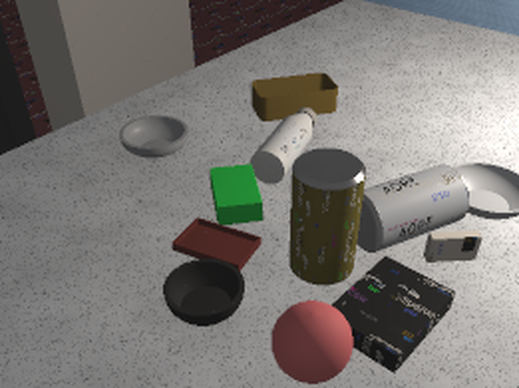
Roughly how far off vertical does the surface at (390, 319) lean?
~90 degrees

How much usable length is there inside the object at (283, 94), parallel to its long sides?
~117mm

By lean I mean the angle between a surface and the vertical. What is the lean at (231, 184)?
~90 degrees

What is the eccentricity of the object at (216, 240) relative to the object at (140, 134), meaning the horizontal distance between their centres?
~226mm

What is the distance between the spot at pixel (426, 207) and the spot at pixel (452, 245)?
~47mm

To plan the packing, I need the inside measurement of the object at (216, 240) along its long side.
~76mm

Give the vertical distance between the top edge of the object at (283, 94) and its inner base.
~35mm

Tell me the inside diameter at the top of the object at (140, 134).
~80mm

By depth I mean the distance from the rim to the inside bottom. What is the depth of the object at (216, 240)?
~8mm

